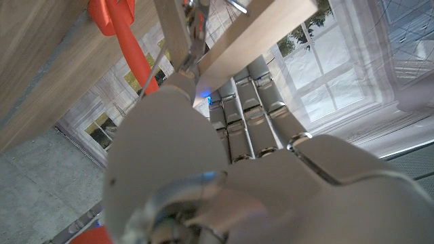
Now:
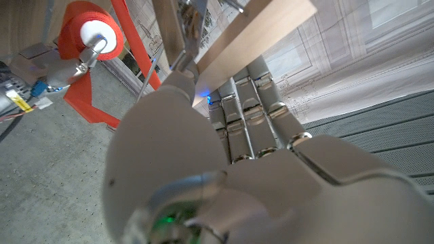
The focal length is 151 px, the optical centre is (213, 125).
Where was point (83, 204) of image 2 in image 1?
out of view
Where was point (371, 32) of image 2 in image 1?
[311, 124]
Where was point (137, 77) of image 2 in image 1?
[106, 150]
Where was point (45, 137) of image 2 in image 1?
out of view
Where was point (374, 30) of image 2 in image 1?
[312, 123]
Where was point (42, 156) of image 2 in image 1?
out of view
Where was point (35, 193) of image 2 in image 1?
out of view
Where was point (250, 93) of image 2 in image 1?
moved
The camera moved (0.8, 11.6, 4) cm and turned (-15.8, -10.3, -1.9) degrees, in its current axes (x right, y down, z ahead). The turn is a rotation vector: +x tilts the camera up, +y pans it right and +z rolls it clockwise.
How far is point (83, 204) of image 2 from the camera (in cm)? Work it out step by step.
Match in image 1: out of view, so can't triangulate
Depth: about 64.3 cm
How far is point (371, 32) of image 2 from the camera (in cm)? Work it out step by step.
Match in image 1: (311, 124)
Lens distortion: small, but non-square pixels can throw off triangulation
Depth: about 45.5 cm
